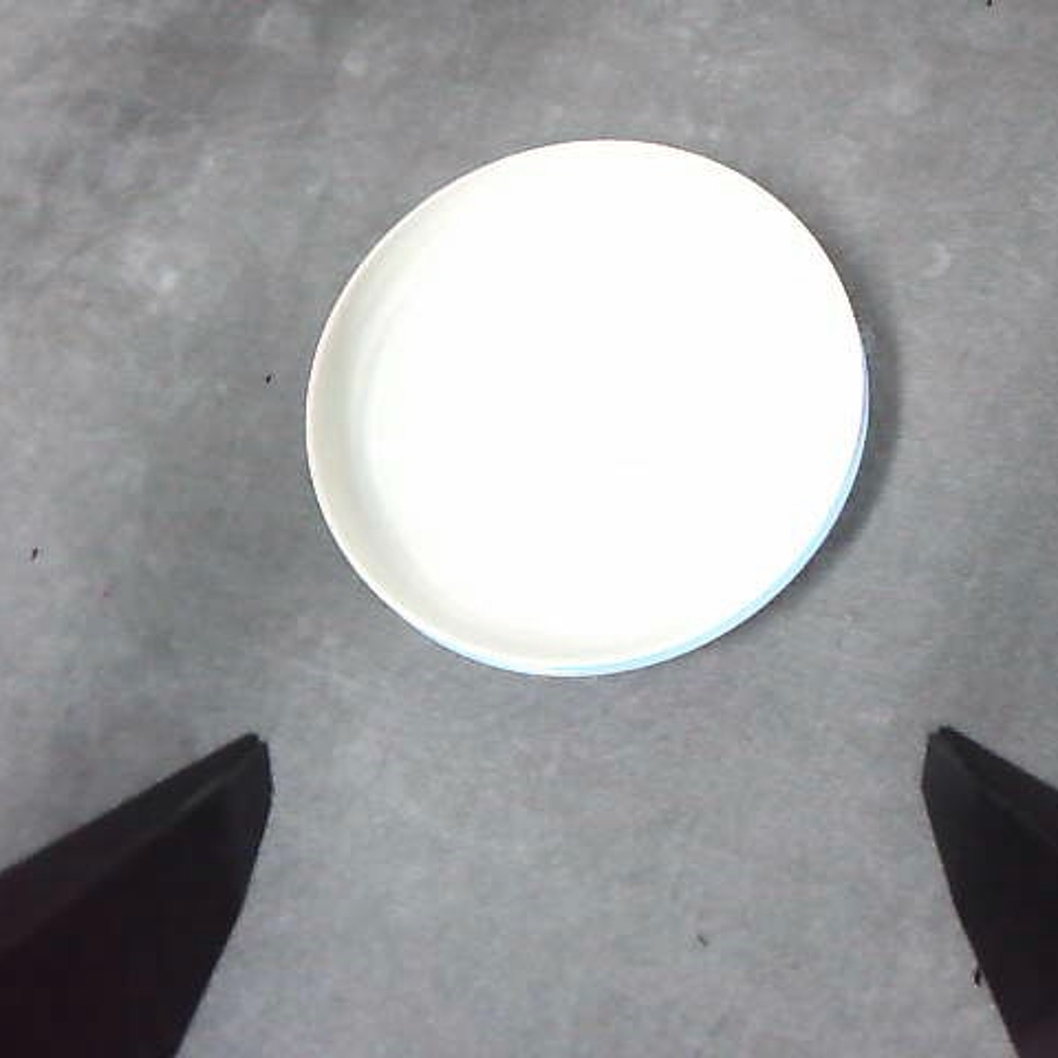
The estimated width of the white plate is 21.3 cm.
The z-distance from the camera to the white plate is 38.4 cm.
